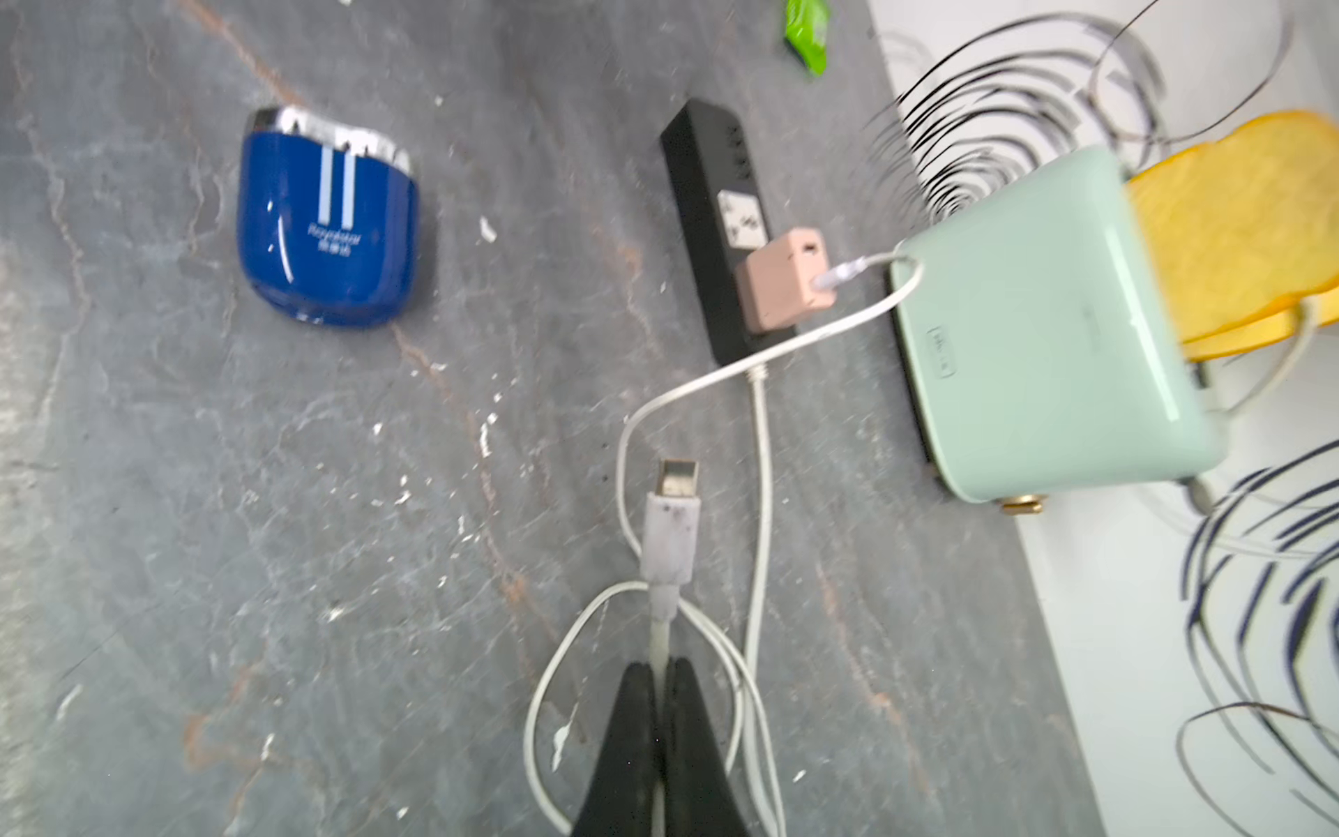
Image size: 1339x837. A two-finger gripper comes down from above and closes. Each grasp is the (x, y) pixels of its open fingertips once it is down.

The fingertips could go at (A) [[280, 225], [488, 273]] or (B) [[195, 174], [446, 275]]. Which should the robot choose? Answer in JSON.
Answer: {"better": "B", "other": "finger_hits_object"}

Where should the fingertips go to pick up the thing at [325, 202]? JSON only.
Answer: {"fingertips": [[202, 211], [440, 268]]}

